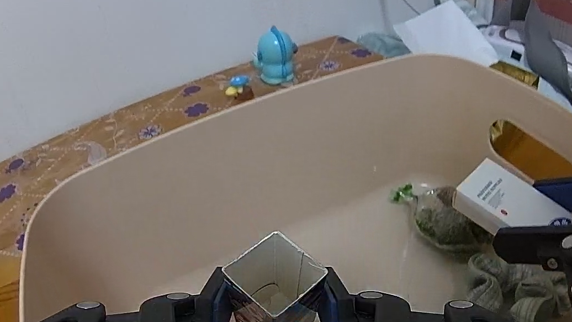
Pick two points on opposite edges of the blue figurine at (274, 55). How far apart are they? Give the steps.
True size ≈ 4.8 cm
Edges: (254, 54), (293, 57)
Size in the image = √((293 - 254)² + (57 - 54)²) = 39 px
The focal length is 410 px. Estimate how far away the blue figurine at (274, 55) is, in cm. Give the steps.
Distance from the camera = focal length × true size / size in the image = 410 × 4.8 / 39 = 50.5 cm
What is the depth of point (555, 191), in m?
0.169
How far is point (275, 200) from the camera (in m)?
0.279
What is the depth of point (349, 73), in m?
0.256
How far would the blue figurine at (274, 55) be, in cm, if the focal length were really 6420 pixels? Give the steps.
Distance from the camera = focal length × true size / size in the image = 6420 × 4.8 / 39 = 790.2 cm
